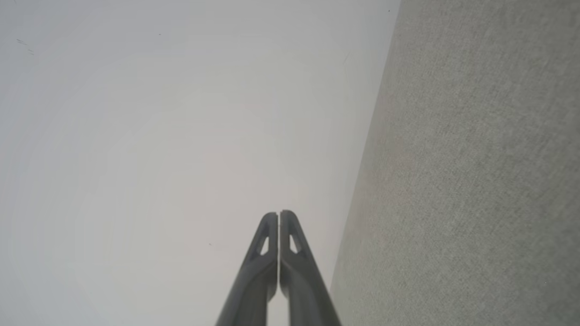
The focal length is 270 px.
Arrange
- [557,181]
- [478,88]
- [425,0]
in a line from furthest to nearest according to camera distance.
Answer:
1. [425,0]
2. [478,88]
3. [557,181]

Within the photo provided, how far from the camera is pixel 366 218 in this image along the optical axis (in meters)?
0.37

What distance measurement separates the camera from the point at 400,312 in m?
0.26

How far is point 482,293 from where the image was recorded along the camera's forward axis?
6.58 inches

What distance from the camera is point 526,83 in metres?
0.15

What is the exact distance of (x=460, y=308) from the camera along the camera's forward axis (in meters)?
0.18

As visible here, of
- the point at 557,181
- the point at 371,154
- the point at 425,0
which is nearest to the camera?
the point at 557,181

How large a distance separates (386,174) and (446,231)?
118mm

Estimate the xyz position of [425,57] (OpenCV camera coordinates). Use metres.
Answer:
(0.125, -0.098, 0.254)

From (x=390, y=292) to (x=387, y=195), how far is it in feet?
0.35

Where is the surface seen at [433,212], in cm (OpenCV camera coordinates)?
(11.6, 4.0, 21.9)

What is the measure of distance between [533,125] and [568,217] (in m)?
0.05

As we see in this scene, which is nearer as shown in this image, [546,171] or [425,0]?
[546,171]

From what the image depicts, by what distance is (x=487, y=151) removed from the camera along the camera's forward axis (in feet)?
0.56

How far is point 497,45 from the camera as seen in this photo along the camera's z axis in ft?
0.55

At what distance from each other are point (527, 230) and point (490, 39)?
120 mm

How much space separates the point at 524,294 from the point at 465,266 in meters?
0.04

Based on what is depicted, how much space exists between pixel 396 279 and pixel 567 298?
0.16 m

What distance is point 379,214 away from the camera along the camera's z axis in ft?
1.06

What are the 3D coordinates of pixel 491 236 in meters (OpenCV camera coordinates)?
(0.122, 0.044, 0.163)

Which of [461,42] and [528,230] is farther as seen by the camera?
[461,42]

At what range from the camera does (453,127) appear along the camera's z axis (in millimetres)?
204

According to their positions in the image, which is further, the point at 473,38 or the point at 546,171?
the point at 473,38
